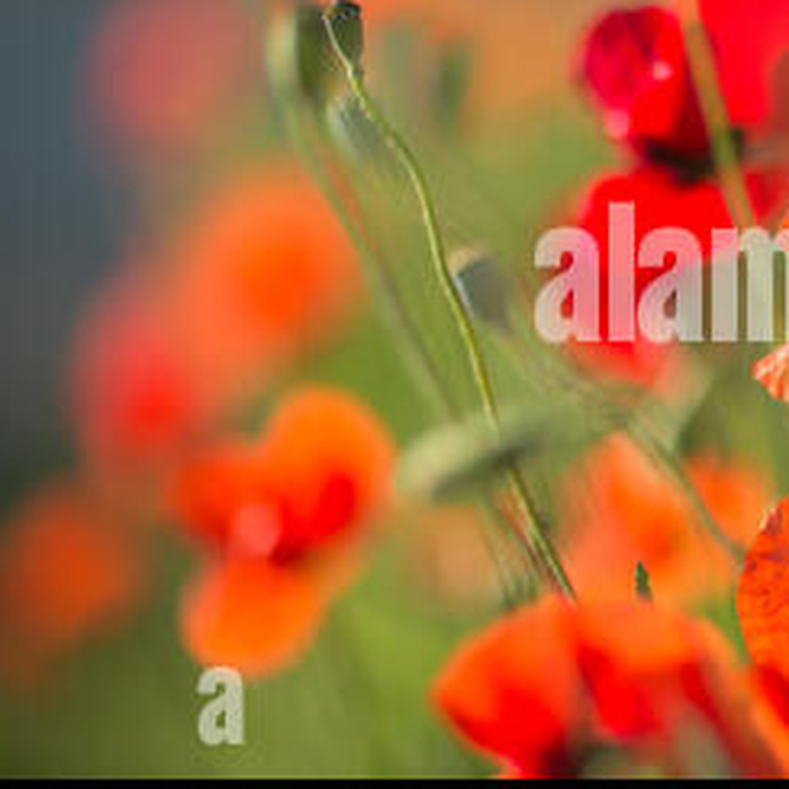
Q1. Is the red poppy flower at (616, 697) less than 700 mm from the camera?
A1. yes

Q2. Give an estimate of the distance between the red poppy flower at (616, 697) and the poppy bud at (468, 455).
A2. 52 mm

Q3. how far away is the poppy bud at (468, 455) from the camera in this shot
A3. 372 mm

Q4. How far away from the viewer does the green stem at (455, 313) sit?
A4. 450 mm

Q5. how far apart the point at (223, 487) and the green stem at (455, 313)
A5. 154 mm

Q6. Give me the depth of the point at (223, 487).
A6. 581 mm

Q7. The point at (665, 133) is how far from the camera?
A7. 492 mm

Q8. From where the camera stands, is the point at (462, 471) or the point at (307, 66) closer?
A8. the point at (462, 471)

